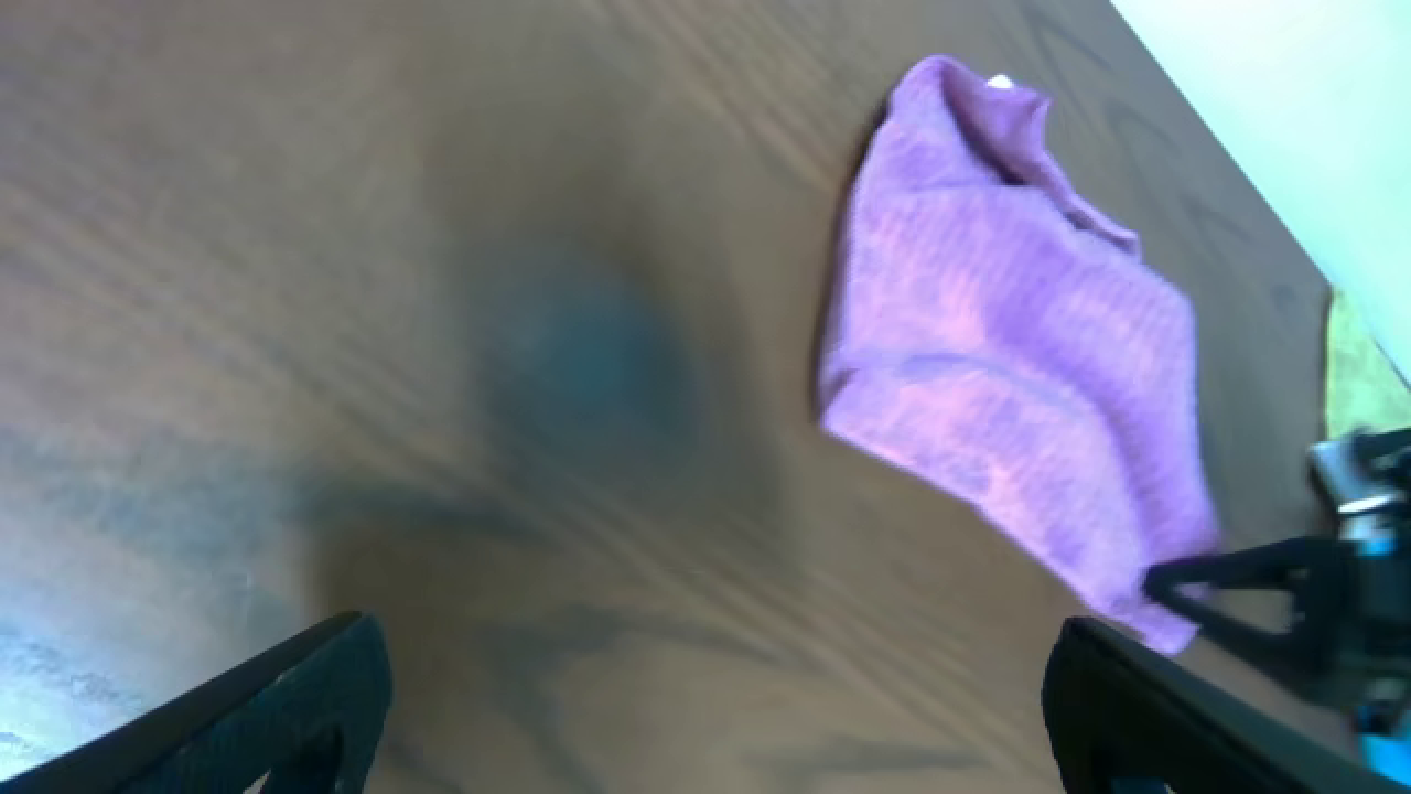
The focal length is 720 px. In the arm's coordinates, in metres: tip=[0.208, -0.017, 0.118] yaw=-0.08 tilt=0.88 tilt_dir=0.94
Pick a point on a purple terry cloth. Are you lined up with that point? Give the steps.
Purple terry cloth: at (1006, 378)
Going straight down, the gripper lands at: (451, 615)
Gap right in the image ≈ 0.228 m
Gap up in the image ≈ 0.103 m
Image right, in the arm's axes = (cos(yaw), sin(yaw)) = (cos(-0.08), sin(-0.08)) = (0.997, -0.080)
Image up, in the arm's axes = (-sin(yaw), cos(yaw)) = (0.080, 0.997)
Move = gap right * image right + gap up * image up = 0.228 * (0.997, -0.080) + 0.103 * (0.080, 0.997) = (0.236, 0.084) m
New position = tip + move = (0.208, -0.017) + (0.236, 0.084) = (0.444, 0.067) m
Length of the move = sqrt(0.236^2 + 0.084^2) = 0.251 m
Lined up (within 0.02 m)? 0.251 >= 0.02, so no
